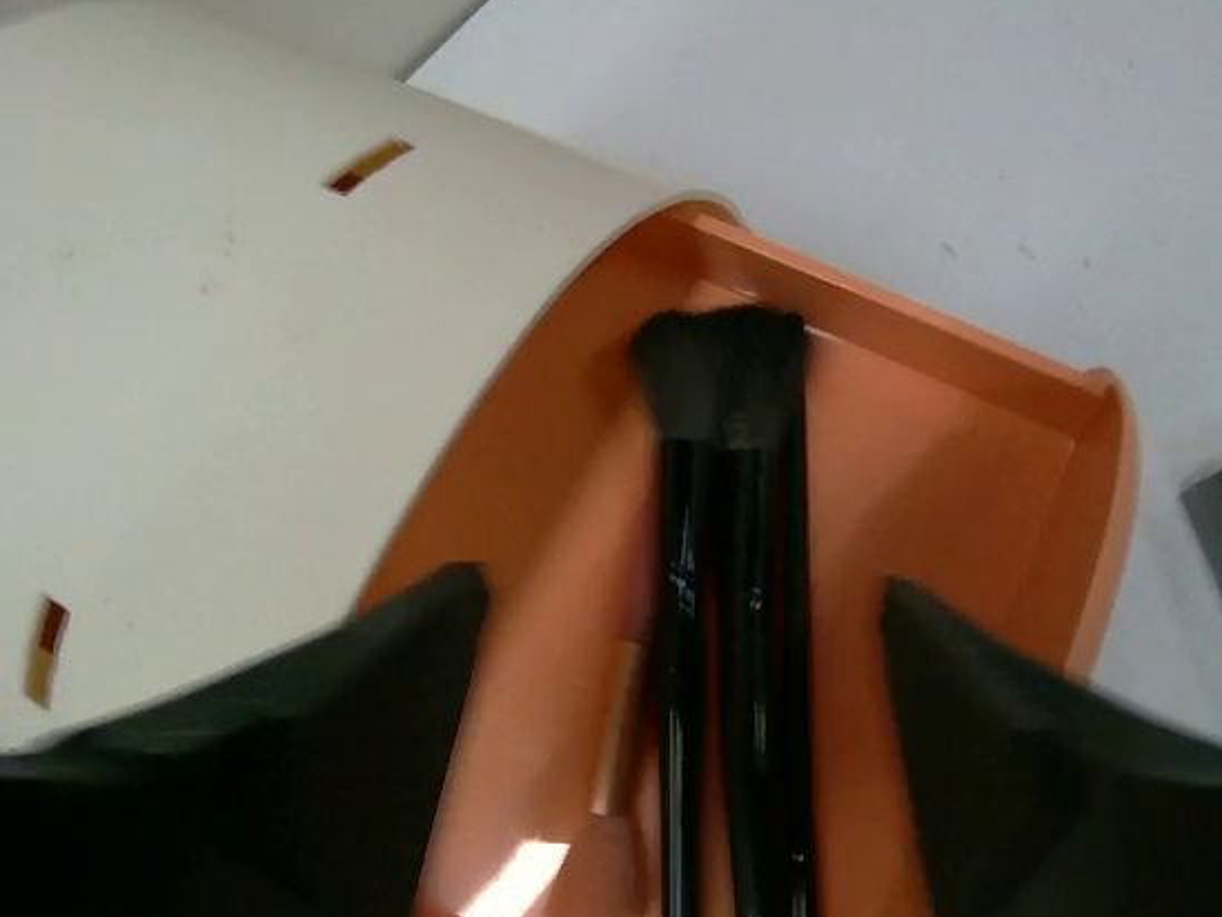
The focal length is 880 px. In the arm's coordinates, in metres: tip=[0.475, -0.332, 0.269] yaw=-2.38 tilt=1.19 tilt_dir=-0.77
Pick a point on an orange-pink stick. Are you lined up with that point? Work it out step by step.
Orange-pink stick: pixel (617, 740)
Where the gripper would land, going straight down: (710, 641)
Gap right in the image: about -0.021 m
Gap up in the image: about -0.022 m
Image right, in the arm's axes = (cos(yaw), sin(yaw)) = (cos(-2.38), sin(-2.38)) = (-0.724, -0.690)
Image up, in the arm's axes = (-sin(yaw), cos(yaw)) = (0.690, -0.724)
Move = gap right * image right + gap up * image up = -0.021 * (-0.724, -0.690) + (-0.022) * (0.690, -0.724) = (0.000, 0.030) m
New position = tip + move = (0.475, -0.332) + (0.000, 0.030) = (0.475, -0.302) m
Distance to move = sqrt(0.000^2 + 0.030^2) = 0.030 m
Lined up (within 0.02 m)? 0.030 >= 0.02, so no
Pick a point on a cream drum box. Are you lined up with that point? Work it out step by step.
Cream drum box: pixel (201, 377)
Where the gripper would land, going straight down: (710, 641)
Gap right in the image: about -0.088 m
Gap up in the image: about 0.038 m
Image right, in the arm's axes = (cos(yaw), sin(yaw)) = (cos(-2.38), sin(-2.38)) = (-0.724, -0.690)
Image up, in the arm's axes = (-sin(yaw), cos(yaw)) = (0.690, -0.724)
Move = gap right * image right + gap up * image up = -0.088 * (-0.724, -0.690) + 0.038 * (0.690, -0.724) = (0.090, 0.033) m
New position = tip + move = (0.475, -0.332) + (0.090, 0.033) = (0.565, -0.299) m
Distance to move = sqrt(0.090^2 + 0.033^2) = 0.096 m
Lined up (within 0.02 m)? 0.096 >= 0.02, so no
